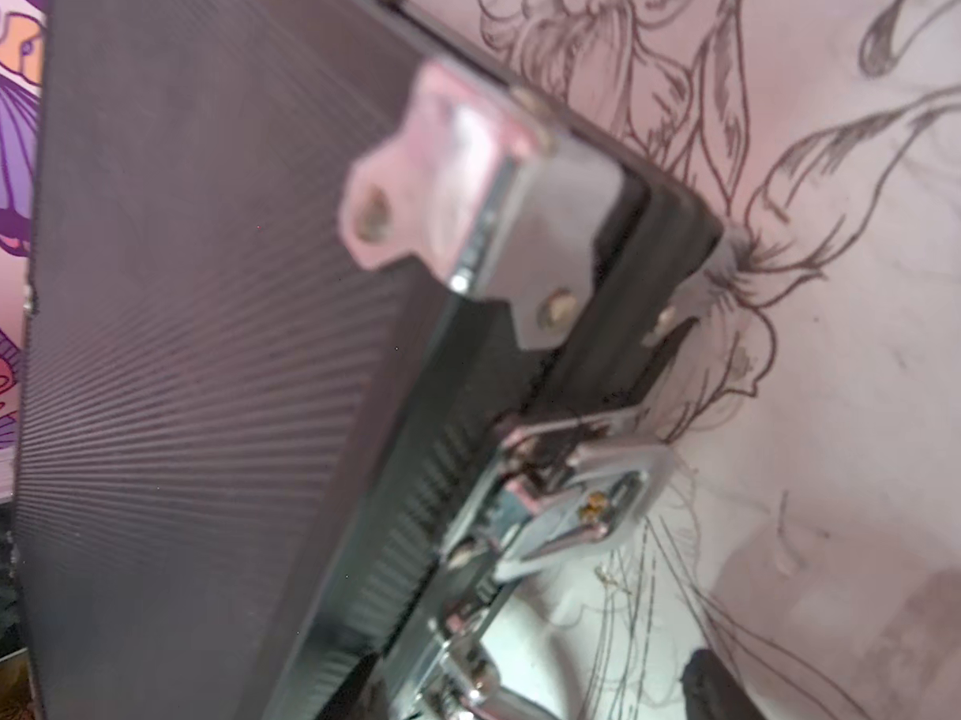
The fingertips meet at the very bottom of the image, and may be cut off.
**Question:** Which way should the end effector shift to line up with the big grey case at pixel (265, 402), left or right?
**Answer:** Left!

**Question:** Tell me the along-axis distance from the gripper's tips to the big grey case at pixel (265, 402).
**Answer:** Approximately 0.010 m.

